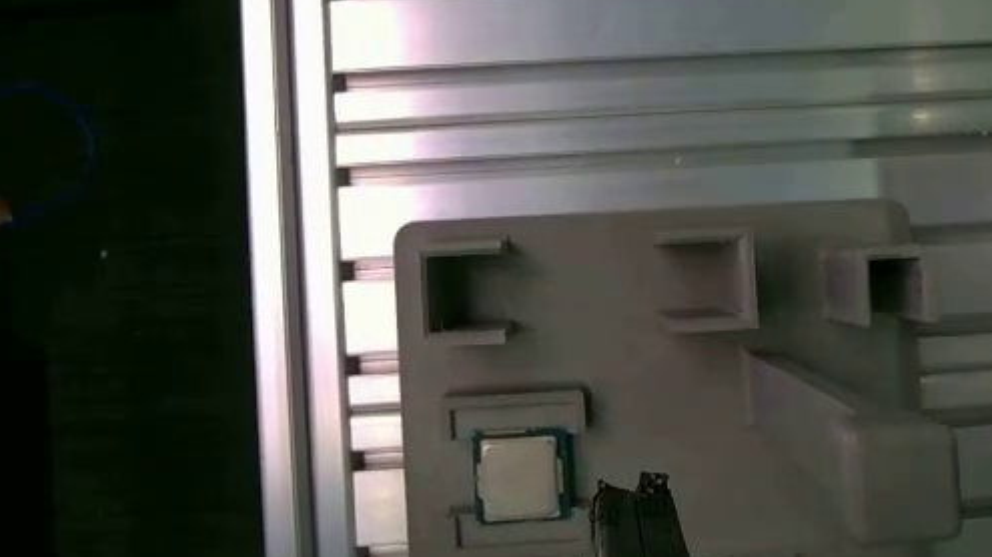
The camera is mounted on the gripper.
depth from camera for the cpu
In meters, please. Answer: 0.31 meters
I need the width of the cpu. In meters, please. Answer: 0.04 meters
